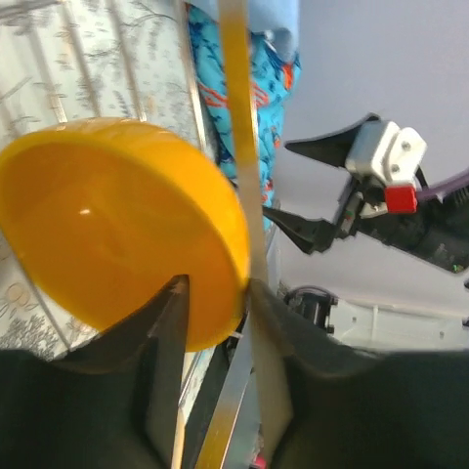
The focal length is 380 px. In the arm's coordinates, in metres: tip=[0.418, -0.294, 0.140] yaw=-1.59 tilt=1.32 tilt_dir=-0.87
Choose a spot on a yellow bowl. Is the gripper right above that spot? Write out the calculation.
Yellow bowl: at (109, 207)
Where the gripper would land: (43, 264)
Gap right in the picture: about 0.015 m
Gap up in the picture: about 0.026 m
Picture right, in the arm's axes = (cos(yaw), sin(yaw)) = (cos(-1.59), sin(-1.59)) = (-0.019, -1.000)
Picture up, in the arm's axes = (-sin(yaw), cos(yaw)) = (1.000, -0.019)
Move = gap right * picture right + gap up * picture up = 0.015 * (-0.019, -1.000) + 0.026 * (1.000, -0.019) = (0.026, -0.015) m
Goal = tip + move = (0.418, -0.294) + (0.026, -0.015) = (0.444, -0.309) m
Distance to move = sqrt(0.026^2 + (-0.015)^2) = 0.030 m
Lined up (within 0.02 m)? 0.030 >= 0.02, so no
